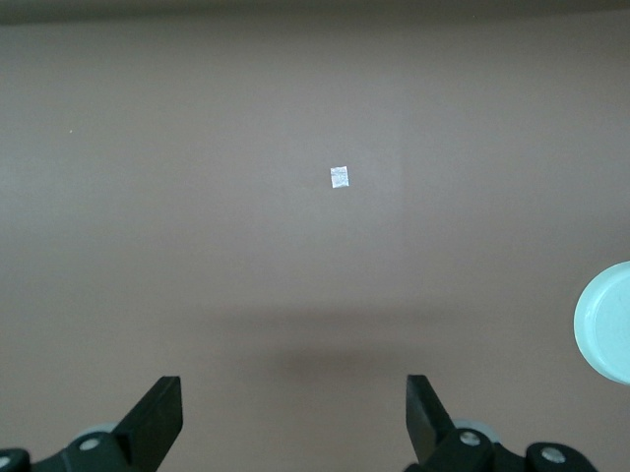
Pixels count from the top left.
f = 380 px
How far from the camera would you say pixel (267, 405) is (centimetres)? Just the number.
57.8
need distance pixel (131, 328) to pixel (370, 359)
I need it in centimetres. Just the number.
37.0
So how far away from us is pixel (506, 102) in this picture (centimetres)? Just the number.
54.5
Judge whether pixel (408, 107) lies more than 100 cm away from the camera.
No.
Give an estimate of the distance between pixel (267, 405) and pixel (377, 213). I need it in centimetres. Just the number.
33.4
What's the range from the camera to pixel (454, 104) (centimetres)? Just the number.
54.9
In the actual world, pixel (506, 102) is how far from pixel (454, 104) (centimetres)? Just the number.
7.4
